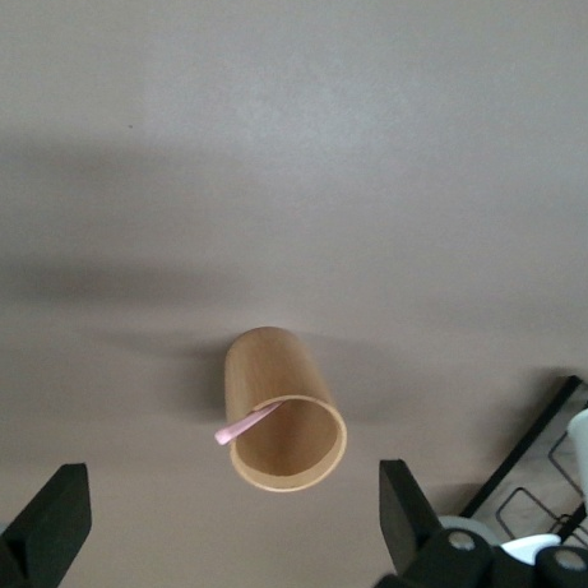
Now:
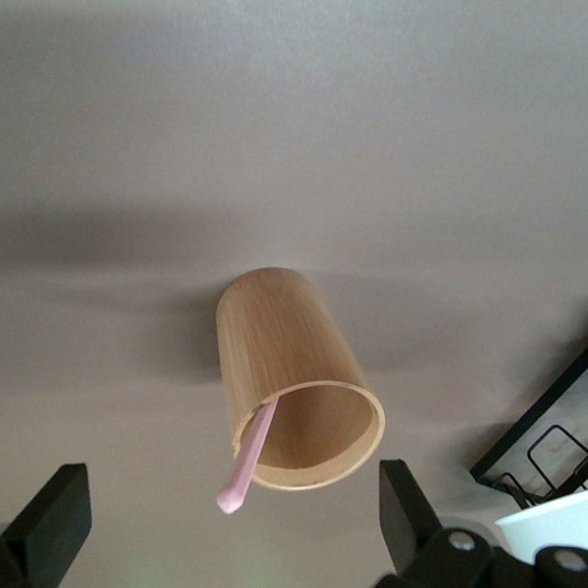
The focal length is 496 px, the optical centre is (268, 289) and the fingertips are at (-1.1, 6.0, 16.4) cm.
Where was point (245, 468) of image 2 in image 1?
[235, 434]
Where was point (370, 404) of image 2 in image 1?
[335, 421]
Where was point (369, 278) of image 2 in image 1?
[349, 341]
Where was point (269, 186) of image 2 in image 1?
[271, 264]
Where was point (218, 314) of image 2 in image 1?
[226, 360]
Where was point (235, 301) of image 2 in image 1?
[240, 349]
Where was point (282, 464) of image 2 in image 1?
[267, 471]
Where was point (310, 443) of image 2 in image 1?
[291, 459]
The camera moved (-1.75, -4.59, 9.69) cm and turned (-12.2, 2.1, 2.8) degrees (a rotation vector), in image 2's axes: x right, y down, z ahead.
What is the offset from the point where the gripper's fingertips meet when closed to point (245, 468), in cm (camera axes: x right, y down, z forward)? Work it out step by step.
Match in image 1: (235, 434)
Lens distortion: small
With the camera's turn undone = (235, 434) rotated by (12.2, -2.1, -2.8) degrees = (223, 327)
Parallax in y = 327 - 468 = -141 px
Pixels from centre = 327 - 289 = 38 px
Depth = (focal length * move down - pixels from centre * move ahead) / parallax = (496 * (-4.59) - 38 * 9.69) / (-141) = (-2276.64 - 368.22) / (-141) = -2644.86 / (-141) = 18.8 cm
Right of the camera = (x - centre x) * depth / focal length = (245 - 268) * 18.8 / 496 = -0.9 cm
Down from the camera = (y - centre y) * depth / focal length = (468 - 289) * 18.8 / 496 = 6.8 cm
From the fingertips = (right, down, depth) - fingertips = (-0.9, 6.8, 18.8) - (-1.1, 6.0, 16.4) = (0.2, 0.8, 2.4) cm
Between the fingers? no
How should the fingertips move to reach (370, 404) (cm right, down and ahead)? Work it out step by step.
Match in image 1: (335, 421)
Lens distortion: small
With the camera's turn undone = (335, 421) rotated by (12.2, -2.1, -2.8) degrees = (318, 309)
Parallax in y = 309 - 404 = -95 px
Pixels from centre = 309 - 289 = 20 px
Depth = (focal length * move down - pixels from centre * move ahead) / parallax = (496 * (-4.59) - 20 * 9.69) / (-95) = (-2276.64 - 193.8) / (-95) = -2470.44 / (-95) = 26.0 cm
Right of the camera = (x - centre x) * depth / focal length = (370 - 268) * 26.0 / 496 = 5.3 cm
Down from the camera = (y - centre y) * depth / focal length = (404 - 289) * 26.0 / 496 = 6.0 cm
From the fingertips = (right, down, depth) - fingertips = (5.3, 6.0, 26.0) - (-1.1, 6.0, 16.4) = (6.4, 0.0, 9.6) cm
Between the fingers? no
